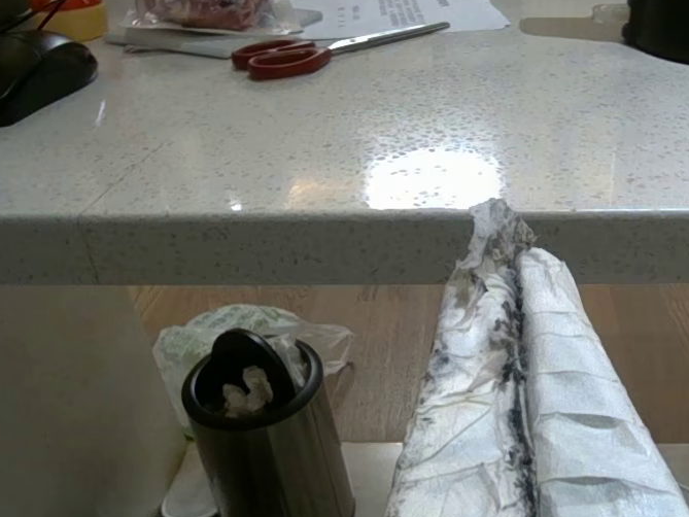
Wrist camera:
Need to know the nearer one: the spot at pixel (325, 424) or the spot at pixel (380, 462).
The nearer one is the spot at pixel (325, 424).
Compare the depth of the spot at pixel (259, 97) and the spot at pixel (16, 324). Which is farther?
It would be the spot at pixel (16, 324).
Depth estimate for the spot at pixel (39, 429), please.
I'd estimate 93.3 cm.
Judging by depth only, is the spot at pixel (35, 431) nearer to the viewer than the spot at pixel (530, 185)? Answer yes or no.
No.
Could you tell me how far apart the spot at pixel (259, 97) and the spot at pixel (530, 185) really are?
20.6 cm
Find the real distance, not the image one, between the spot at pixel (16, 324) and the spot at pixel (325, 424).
I get 43.5 cm.
